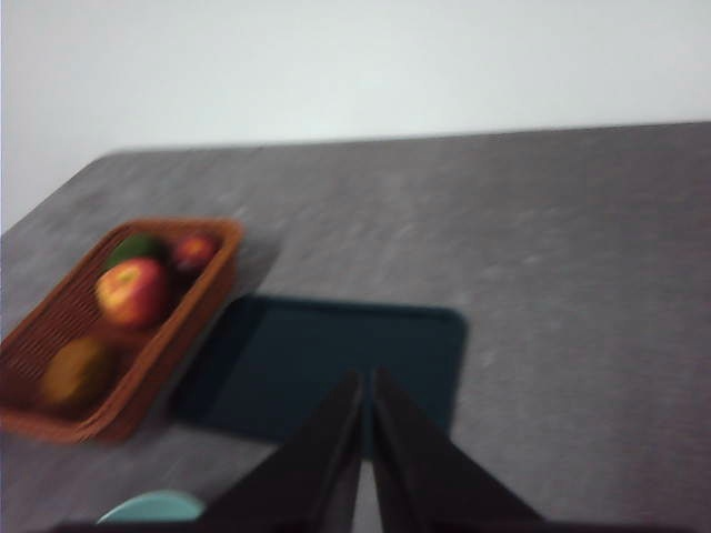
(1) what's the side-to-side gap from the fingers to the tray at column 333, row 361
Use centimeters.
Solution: left 2.9 centimetres
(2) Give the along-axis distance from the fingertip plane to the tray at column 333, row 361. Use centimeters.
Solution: approximately 31.1 centimetres
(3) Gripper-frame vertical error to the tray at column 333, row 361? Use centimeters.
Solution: down 18.9 centimetres
